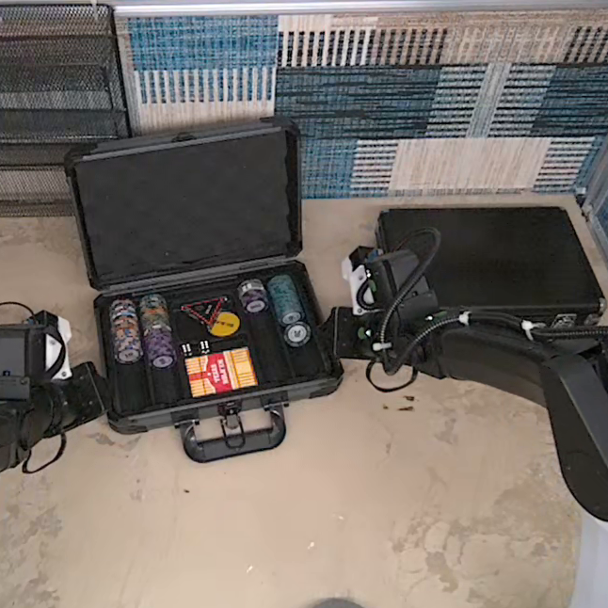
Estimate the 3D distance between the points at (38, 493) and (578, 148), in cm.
100.9
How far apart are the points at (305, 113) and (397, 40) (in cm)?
18.0
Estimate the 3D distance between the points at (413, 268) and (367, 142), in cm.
42.9
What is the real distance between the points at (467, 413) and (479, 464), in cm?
7.2
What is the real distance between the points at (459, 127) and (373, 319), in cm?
45.4
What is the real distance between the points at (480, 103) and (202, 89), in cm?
43.9
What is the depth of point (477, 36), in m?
1.037
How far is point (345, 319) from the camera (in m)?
0.917
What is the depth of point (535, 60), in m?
1.070
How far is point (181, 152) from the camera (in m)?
0.959
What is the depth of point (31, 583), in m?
0.847
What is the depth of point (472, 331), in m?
0.703
